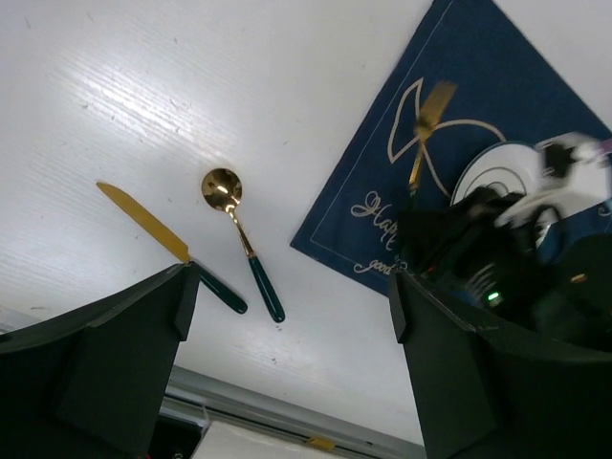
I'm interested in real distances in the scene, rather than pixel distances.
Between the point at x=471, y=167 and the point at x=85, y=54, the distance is 436mm.
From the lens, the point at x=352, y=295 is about 464mm away.
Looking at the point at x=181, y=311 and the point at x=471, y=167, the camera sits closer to the point at x=181, y=311.
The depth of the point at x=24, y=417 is 65mm.
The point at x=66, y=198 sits 346mm from the camera.
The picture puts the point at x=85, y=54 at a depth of 328mm.
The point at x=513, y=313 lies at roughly 258mm from the camera.
